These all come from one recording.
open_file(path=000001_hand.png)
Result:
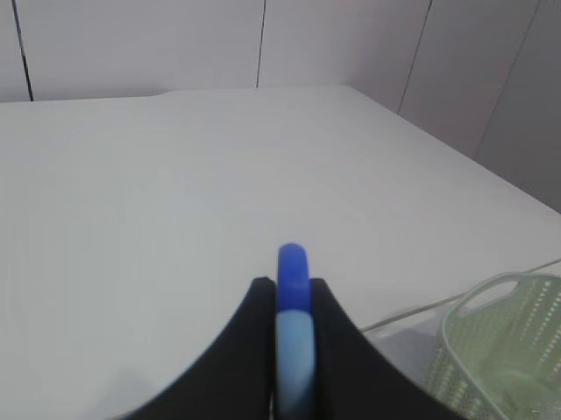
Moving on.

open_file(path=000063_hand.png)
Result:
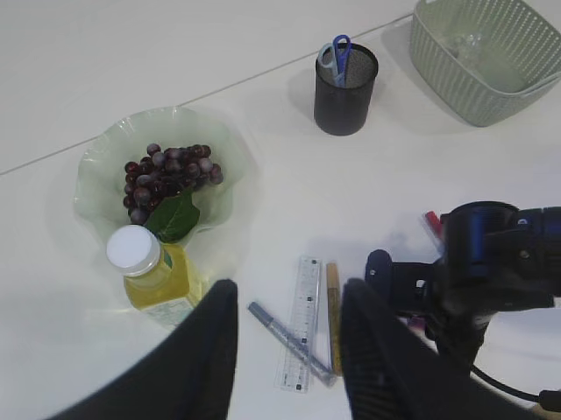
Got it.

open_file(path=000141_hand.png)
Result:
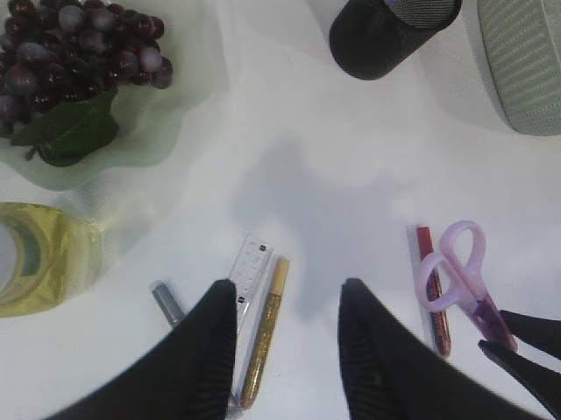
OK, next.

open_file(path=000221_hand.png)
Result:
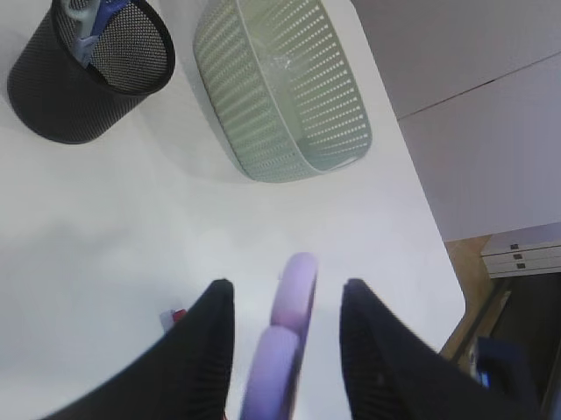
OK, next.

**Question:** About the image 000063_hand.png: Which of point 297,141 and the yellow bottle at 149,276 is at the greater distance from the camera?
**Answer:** point 297,141

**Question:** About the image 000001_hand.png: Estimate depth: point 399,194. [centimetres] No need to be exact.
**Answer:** 58

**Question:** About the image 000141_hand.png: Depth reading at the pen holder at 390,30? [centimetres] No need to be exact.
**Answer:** 36

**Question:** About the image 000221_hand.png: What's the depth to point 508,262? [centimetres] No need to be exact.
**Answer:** 273

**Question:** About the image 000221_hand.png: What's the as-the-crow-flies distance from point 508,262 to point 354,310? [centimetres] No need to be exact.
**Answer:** 302

